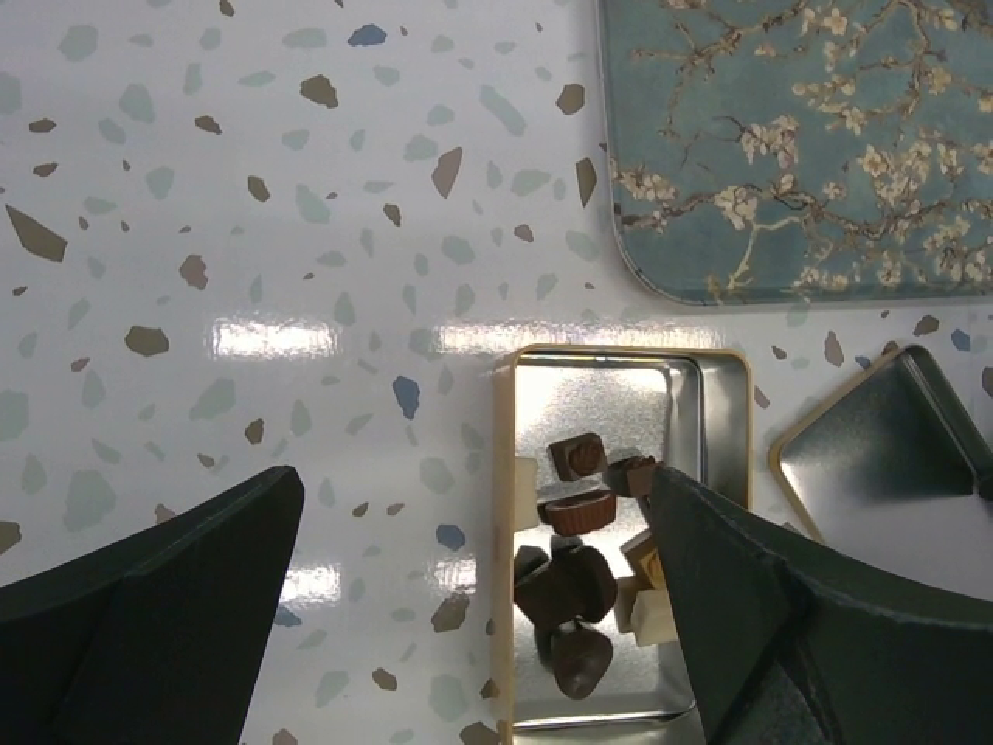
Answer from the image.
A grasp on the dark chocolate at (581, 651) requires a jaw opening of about 2.9 cm.
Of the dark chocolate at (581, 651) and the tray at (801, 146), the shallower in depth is the dark chocolate.
